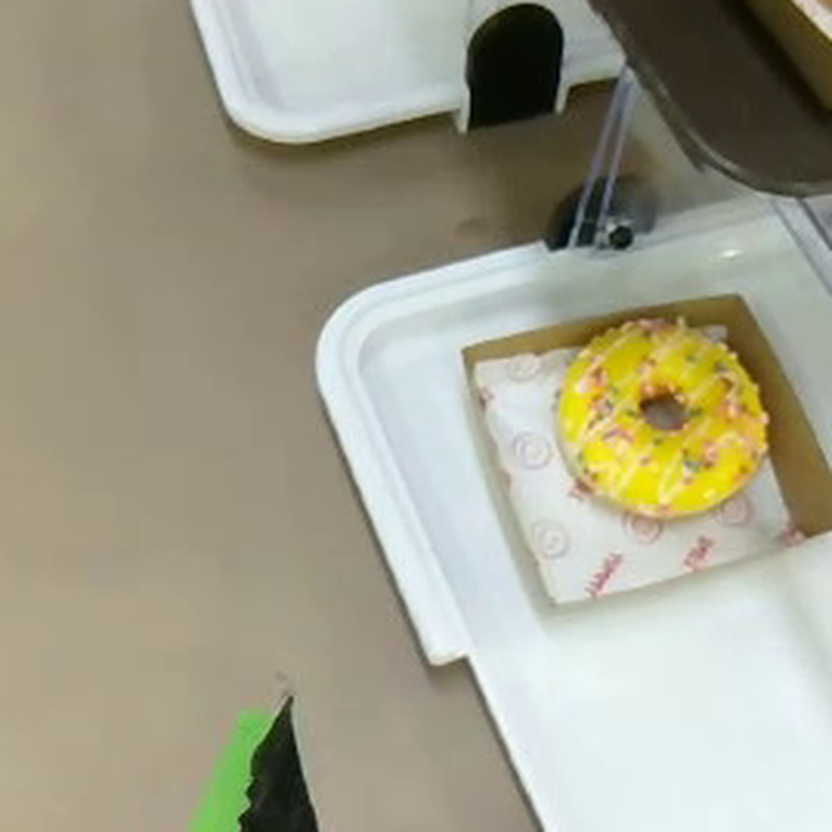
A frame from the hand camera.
In a left-to-right scan of the image, is the brown cardboard box seen at (814, 505) met after or before the midpoint?
after
If a printed copy of the photo were rotated by 180 degrees once, where would the yellow donut be, left or right?
left
